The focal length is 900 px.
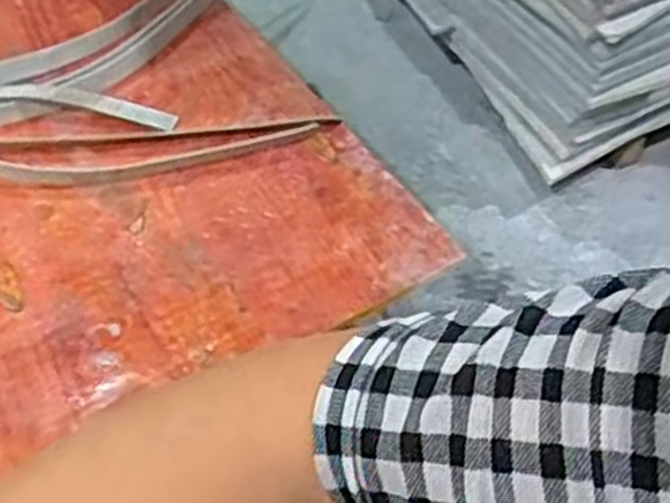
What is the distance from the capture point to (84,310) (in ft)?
3.575

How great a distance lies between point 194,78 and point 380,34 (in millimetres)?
543

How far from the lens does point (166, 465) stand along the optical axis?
287 mm

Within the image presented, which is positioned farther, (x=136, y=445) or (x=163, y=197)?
(x=163, y=197)

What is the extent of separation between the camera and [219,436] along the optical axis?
28.8 cm

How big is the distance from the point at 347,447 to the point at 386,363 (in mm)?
28

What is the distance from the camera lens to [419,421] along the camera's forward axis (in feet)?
0.838

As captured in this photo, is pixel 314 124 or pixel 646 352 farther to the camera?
pixel 314 124

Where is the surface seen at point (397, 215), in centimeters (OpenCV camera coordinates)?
(7.9, -4.7, 115.9)

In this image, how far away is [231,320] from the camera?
106.5cm

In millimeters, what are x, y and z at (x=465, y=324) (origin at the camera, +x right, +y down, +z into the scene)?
(39, 22, 274)

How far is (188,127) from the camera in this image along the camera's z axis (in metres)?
1.295

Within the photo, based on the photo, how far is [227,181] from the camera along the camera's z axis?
1.212 metres

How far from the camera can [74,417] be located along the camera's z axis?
100.5cm

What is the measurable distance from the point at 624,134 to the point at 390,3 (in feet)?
1.795

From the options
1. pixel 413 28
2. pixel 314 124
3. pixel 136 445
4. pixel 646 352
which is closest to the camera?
pixel 646 352

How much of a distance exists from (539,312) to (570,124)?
119.9 cm

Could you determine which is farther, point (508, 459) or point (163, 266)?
point (163, 266)

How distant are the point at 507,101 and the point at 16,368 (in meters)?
0.871

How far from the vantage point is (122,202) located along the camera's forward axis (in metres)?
1.200

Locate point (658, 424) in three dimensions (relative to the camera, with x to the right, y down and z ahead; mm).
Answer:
(76, 40, 216)

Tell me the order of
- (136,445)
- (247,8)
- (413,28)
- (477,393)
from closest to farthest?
(477,393) < (136,445) < (413,28) < (247,8)

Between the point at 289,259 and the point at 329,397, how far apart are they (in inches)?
33.38
